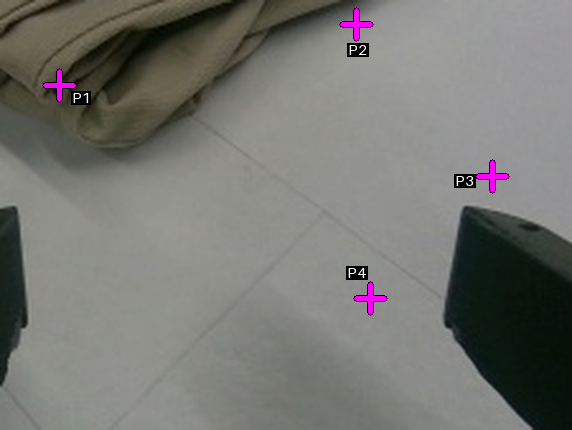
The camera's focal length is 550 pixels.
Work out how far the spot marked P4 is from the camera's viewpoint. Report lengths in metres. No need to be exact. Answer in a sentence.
The spot marked P4 is at a depth of 0.15 metres.

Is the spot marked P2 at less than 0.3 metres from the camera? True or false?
true

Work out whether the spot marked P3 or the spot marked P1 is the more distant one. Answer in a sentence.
Between the spot marked P3 and the spot marked P1, the object deeper in the scene is the spot marked P3.

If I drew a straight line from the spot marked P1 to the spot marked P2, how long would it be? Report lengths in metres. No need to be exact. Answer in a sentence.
Taking depth into account, the spot marked P1 and the spot marked P2 are 0.11 metres apart.

